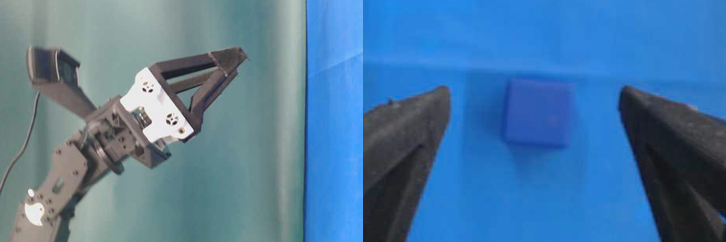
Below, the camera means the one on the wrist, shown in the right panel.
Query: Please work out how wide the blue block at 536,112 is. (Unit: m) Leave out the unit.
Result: 0.041
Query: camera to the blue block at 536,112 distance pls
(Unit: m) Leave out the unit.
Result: 0.289
